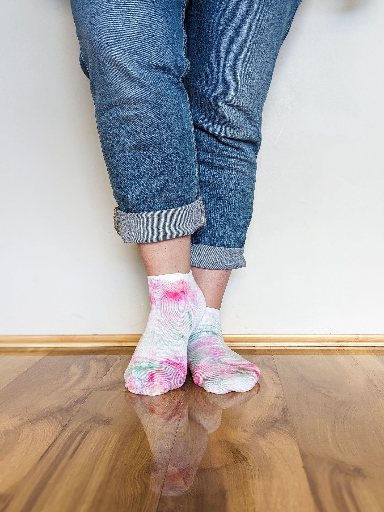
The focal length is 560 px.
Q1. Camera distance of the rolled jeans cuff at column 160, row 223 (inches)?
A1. 33.9

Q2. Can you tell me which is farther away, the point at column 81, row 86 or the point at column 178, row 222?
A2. point at column 81, row 86

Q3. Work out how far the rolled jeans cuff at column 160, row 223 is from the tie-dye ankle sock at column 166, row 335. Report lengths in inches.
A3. 7.0

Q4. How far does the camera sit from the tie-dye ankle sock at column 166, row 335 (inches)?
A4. 35.4

